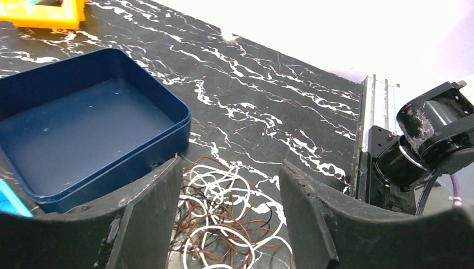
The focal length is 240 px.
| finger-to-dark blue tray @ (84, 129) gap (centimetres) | 26.4 |
